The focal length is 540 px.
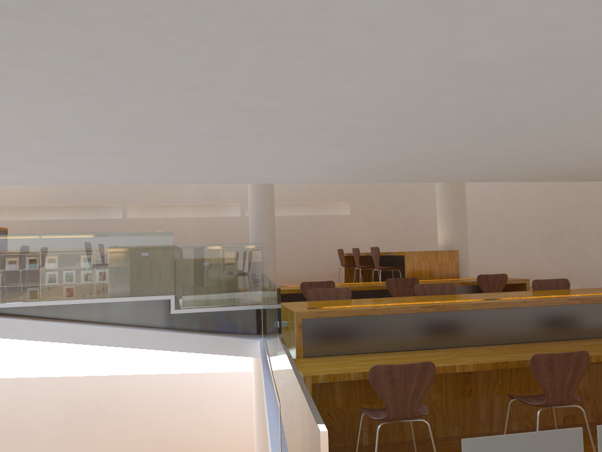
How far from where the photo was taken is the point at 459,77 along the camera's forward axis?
75 cm

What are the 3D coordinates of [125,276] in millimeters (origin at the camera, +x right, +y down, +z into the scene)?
(-2073, 601, 6379)

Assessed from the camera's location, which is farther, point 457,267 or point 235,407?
point 235,407

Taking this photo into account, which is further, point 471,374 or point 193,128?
point 471,374

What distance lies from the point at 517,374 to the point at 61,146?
3686 mm

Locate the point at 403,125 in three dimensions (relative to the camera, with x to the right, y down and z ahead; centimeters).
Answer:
(20, -19, 103)

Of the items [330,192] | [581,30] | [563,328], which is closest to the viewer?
[581,30]

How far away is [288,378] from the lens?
9.25 feet

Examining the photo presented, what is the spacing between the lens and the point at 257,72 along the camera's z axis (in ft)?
2.31

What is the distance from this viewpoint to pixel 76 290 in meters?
6.23

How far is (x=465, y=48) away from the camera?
64 cm

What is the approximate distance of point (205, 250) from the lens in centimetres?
664

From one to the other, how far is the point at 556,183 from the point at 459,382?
527 centimetres

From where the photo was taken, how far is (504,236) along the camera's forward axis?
9.42 metres

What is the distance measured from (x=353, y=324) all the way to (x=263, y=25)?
3.34 meters

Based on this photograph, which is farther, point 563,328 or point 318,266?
point 318,266

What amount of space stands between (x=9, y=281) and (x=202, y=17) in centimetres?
642

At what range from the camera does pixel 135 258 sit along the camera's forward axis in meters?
6.42

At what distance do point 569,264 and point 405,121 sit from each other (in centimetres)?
775

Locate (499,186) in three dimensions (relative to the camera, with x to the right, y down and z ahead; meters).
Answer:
(3.50, -0.70, 9.54)

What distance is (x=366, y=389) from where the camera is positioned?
146 inches

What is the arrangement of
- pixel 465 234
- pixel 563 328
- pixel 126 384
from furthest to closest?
1. pixel 126 384
2. pixel 465 234
3. pixel 563 328

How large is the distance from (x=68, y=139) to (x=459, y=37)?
78 centimetres
